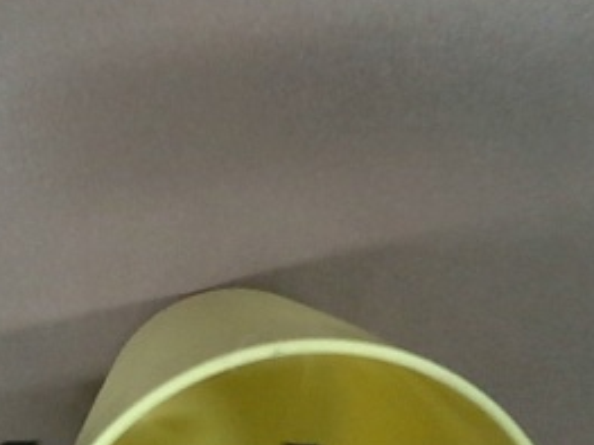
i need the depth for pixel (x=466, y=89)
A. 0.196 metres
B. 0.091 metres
A. 0.196 metres
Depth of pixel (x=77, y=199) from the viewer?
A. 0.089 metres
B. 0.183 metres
B. 0.183 metres
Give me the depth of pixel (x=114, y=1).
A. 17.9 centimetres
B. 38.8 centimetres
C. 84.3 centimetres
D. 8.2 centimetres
A. 17.9 centimetres
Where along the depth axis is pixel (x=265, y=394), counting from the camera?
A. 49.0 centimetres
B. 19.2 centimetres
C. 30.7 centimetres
B. 19.2 centimetres
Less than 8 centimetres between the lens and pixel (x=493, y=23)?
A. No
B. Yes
A. No
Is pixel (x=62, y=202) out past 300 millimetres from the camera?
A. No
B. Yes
A. No
